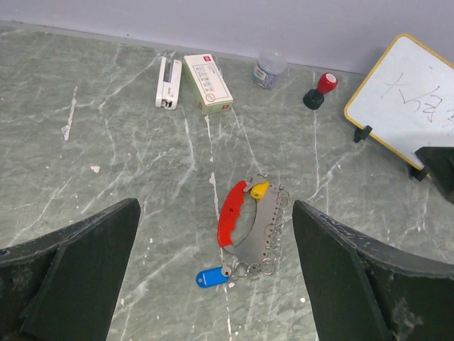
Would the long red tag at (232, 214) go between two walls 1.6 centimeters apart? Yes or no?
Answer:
No
